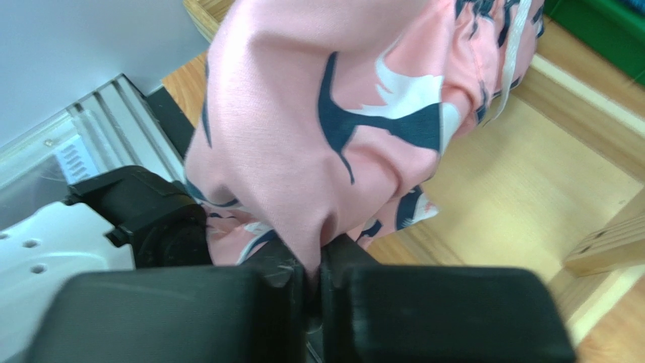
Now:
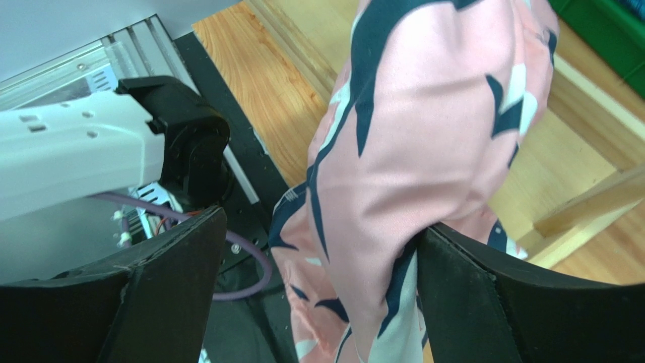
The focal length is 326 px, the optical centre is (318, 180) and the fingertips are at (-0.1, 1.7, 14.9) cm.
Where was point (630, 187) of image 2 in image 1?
out of view
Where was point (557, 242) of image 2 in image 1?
[597, 291]
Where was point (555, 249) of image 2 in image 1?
[596, 301]
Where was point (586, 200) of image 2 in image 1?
[624, 246]
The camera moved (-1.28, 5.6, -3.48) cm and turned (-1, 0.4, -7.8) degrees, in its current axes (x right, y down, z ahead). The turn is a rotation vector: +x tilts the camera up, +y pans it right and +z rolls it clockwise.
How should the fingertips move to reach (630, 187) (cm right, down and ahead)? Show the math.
Match in image 1: out of view, so can't triangulate
Depth by eye ≈ 23.0 cm
Right of the camera ≈ 22.3 cm
Down from the camera ≈ 0.5 cm
From the fingertips = (right, down, depth) - fingertips = (22.3, 0.5, 23.0) - (-0.1, 1.7, 14.9) = (22.4, -1.2, 8.1) cm
Between the fingers? no
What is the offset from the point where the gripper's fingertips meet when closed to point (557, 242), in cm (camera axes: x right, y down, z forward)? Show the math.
Match in image 1: (597, 291)
Lens distortion: small
Corrected for the turn = (597, 291) rotated by (1, -0.4, 7.8) degrees = (574, 320)
Disparity in y = 320 - 242 = 78 px
Pixels from centre = 320 - 180 = 140 px
Depth = (focal length * move down - pixels from centre * move ahead) / disparity = (326 * 5.6 - 140 * (-3.48)) / 78 = (1825.6 - (-487.2)) / 78 = 2312.8 / 78 = 29.7 cm
Right of the camera ≈ 22.1 cm
Down from the camera ≈ 5.8 cm
From the fingertips = (right, down, depth) - fingertips = (22.1, 5.8, 29.7) - (-0.1, 1.7, 14.9) = (22.2, 4.1, 14.8) cm
Between the fingers? no
